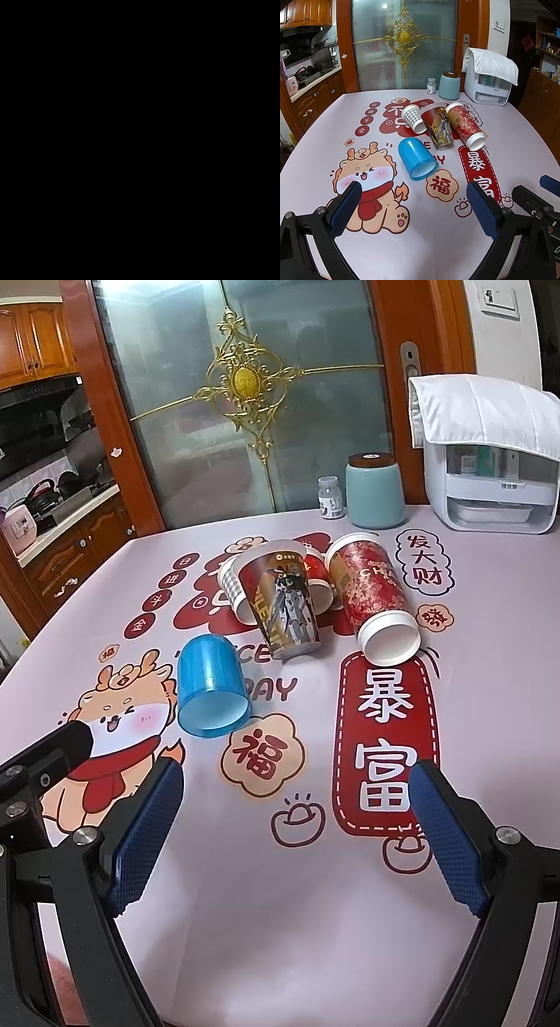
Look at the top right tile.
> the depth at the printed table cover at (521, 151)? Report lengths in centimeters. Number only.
40.9
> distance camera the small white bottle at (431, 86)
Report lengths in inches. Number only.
26.8
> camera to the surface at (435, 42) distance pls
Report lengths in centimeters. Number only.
61.6
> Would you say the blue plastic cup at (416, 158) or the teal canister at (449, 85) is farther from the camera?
teal canister
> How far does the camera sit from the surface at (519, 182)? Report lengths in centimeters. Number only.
30.7
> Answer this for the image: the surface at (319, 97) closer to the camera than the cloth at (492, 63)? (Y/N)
N
